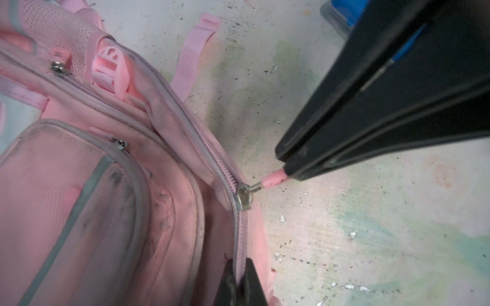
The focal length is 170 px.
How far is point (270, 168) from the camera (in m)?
0.17
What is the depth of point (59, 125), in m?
0.13
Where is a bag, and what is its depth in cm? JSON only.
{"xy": [124, 222], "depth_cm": 10.1}
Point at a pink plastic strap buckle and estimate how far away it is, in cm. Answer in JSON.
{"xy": [109, 68], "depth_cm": 14.6}
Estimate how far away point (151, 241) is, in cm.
10.8
